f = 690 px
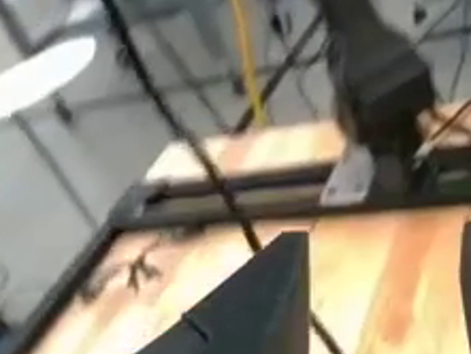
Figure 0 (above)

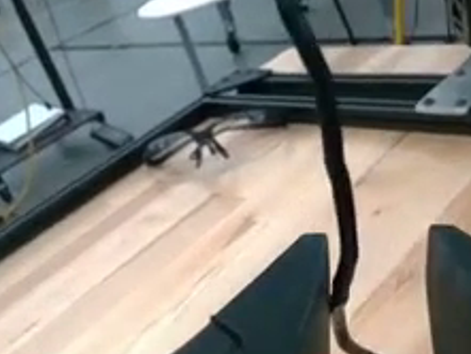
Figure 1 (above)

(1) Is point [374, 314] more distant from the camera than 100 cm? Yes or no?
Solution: No.
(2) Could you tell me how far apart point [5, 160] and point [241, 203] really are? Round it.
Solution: 252 cm.
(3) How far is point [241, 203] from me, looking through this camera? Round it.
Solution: 58 cm.
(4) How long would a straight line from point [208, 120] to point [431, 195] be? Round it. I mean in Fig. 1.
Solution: 33 cm.
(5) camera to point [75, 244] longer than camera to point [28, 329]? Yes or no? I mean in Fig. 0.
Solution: Yes.
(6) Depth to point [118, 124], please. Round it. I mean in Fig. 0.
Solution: 329 cm.
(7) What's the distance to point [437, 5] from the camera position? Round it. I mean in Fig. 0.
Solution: 248 cm.
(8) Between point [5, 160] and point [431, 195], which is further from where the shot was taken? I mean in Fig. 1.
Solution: Point [5, 160].
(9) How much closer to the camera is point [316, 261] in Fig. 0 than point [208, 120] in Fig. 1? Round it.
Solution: 12 cm.
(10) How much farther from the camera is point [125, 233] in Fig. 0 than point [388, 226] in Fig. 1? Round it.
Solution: 35 cm.
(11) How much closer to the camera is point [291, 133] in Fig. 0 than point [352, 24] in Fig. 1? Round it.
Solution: 233 cm.
